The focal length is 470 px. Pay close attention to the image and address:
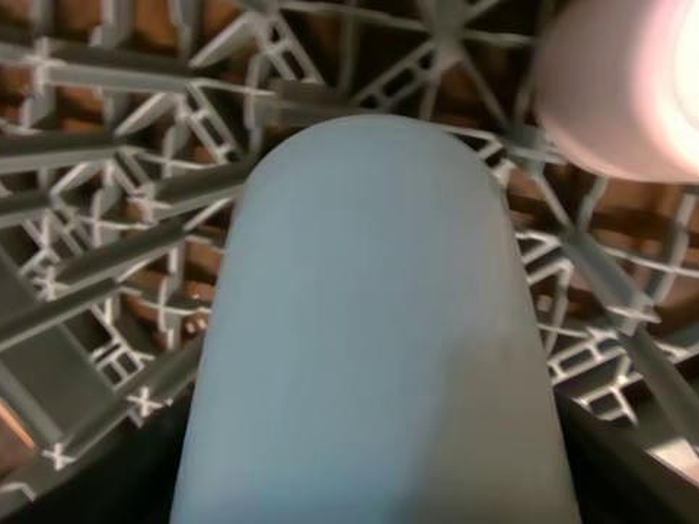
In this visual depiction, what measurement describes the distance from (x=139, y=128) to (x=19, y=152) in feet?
0.199

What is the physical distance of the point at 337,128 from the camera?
0.325ft

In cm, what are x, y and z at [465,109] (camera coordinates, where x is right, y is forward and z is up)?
(5.0, 20.0, 6.6)

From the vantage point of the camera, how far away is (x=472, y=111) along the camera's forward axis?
0.656 feet

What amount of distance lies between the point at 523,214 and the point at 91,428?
0.678 feet

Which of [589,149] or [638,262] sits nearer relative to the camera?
[589,149]

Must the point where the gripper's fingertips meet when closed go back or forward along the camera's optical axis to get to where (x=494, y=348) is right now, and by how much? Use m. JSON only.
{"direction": "back", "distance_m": 0.022}

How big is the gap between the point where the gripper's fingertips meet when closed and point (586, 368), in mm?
159

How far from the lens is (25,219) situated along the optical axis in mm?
242

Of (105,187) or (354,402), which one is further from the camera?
(105,187)

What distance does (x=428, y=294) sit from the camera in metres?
0.074

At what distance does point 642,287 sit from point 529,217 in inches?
2.31

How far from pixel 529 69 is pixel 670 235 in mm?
91

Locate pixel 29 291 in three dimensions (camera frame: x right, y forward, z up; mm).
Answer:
(-177, 272, -17)

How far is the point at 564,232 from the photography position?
0.651 ft

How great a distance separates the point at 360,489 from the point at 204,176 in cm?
14.5

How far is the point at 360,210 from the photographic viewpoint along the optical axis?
3.25 inches

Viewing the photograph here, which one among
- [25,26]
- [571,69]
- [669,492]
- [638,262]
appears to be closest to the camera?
[669,492]

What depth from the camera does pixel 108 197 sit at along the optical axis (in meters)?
0.244

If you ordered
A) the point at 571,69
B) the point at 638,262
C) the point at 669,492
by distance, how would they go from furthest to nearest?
the point at 638,262
the point at 571,69
the point at 669,492

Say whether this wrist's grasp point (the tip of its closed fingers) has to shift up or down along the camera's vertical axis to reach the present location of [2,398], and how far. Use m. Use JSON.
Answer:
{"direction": "down", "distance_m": 0.031}

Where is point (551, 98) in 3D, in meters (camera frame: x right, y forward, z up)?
(0.071, 0.161, 0.058)

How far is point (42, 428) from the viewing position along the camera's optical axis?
24.3 centimetres

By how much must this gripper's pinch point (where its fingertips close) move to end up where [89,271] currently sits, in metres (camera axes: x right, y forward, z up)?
(-0.103, 0.087, 0.031)

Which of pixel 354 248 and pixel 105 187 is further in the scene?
pixel 105 187

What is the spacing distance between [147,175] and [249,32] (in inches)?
3.36

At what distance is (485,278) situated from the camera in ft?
0.263
